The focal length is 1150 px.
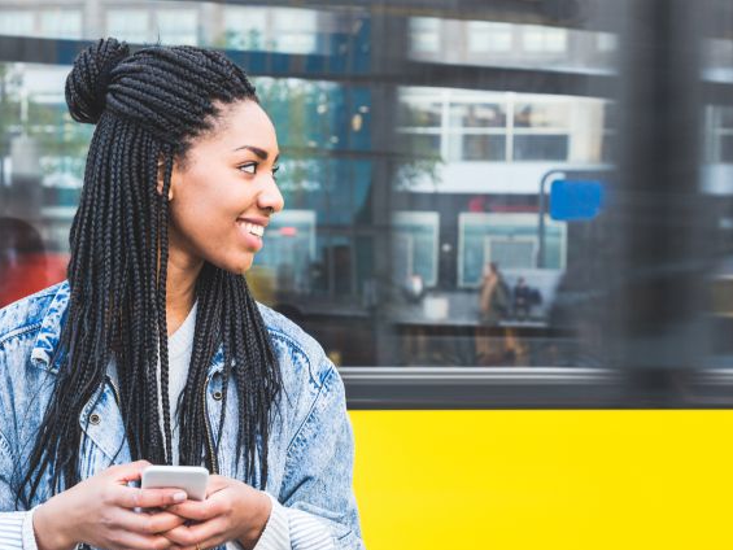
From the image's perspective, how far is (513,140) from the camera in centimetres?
269

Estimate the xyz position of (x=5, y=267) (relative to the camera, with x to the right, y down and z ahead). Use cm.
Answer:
(-79, -2, 252)

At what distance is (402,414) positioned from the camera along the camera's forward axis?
2.60 m

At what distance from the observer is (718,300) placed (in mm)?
2751

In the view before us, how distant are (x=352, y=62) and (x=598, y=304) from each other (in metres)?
0.80

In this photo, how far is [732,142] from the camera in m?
2.78

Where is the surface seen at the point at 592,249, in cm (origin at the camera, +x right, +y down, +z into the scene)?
(53, -6, 270)

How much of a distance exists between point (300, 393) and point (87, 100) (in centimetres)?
51

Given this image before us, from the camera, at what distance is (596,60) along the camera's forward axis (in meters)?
2.71

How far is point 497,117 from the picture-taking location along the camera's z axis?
2.68m

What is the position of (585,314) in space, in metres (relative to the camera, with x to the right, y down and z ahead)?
(0.51, 0.09, 2.70)

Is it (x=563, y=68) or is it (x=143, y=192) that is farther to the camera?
(x=563, y=68)

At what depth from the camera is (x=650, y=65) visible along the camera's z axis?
2727 mm

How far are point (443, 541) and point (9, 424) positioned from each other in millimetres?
1301

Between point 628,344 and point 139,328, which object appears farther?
point 628,344

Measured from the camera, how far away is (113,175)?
1.58m

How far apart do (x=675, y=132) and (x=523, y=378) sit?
683 mm

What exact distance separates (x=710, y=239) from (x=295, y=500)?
4.98 feet

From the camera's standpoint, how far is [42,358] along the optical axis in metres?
1.54

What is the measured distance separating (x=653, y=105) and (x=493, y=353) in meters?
0.69
